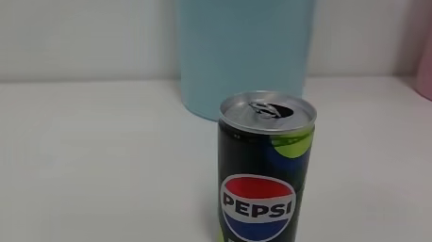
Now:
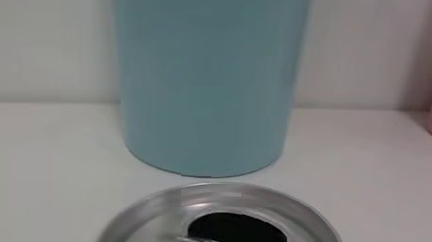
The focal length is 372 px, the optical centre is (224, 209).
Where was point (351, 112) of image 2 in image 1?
[354, 78]
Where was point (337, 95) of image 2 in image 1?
[342, 65]
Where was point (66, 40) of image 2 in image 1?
[137, 33]
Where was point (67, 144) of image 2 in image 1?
[146, 107]
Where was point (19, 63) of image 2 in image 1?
[102, 52]
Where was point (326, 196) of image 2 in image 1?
[333, 132]
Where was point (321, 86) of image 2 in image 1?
[329, 59]
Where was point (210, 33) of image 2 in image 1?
[253, 22]
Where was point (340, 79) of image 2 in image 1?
[344, 53]
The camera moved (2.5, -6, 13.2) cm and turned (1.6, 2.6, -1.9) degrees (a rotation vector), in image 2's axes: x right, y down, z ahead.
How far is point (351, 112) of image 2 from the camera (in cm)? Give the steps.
In image 1: (354, 78)
Lens distortion: small
Without the rotation = (354, 78) rotated by (-1.6, -2.6, 1.9) degrees = (338, 95)
Shift in y = 95 − 112 = -17 px
Pixels from centre = 95 − 209 = -114 px
Depth = (focal length × move down − pixels from centre × move ahead) ÷ shift = (372 × (-6) − (-114) × 13.2) ÷ (-17) = (-2232 − (-1504.8)) ÷ (-17) = -727.2 ÷ (-17) = 42.8 cm
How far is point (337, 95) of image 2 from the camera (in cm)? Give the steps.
In image 1: (342, 65)
Lens distortion: small
Without the rotation = (342, 65) rotated by (-1.6, -2.6, 1.9) degrees = (327, 82)
Shift in y = 82 − 95 = -13 px
Pixels from centre = 82 − 209 = -127 px
Depth = (focal length × move down − pixels from centre × move ahead) ÷ shift = (372 × (-6) − (-127) × 13.2) ÷ (-13) = (-2232 − (-1676.4)) ÷ (-13) = -555.6 ÷ (-13) = 42.7 cm
